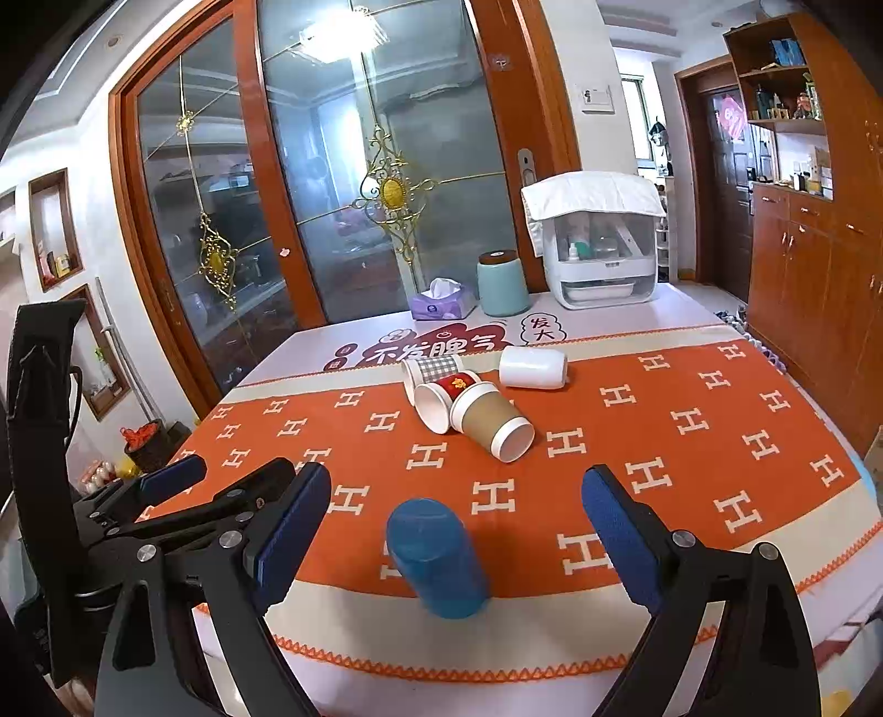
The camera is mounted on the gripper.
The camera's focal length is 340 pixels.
(1) I'd like to know the width of the teal canister @ (503, 284).
A: 28.7cm B: 17.6cm C: 6.6cm D: 10.8cm
Solution: D
(2) How long is the teal canister @ (503, 284) in reality?
A: 15.7cm B: 1.6cm C: 7.4cm D: 3.5cm
Solution: A
(3) nearer the camera? the white appliance @ (599, 243) or the blue plastic cup @ (436, 557)
A: the white appliance B: the blue plastic cup
Solution: B
(4) Figure out whether the teal canister @ (503, 284) or the orange cloth @ (690, 442) is nearer the camera.
A: the teal canister B: the orange cloth
Solution: B
(5) Distance of the tissue box @ (442, 301) from the lens?
A: 39.5cm B: 56.1cm C: 79.7cm D: 27.8cm
Solution: C
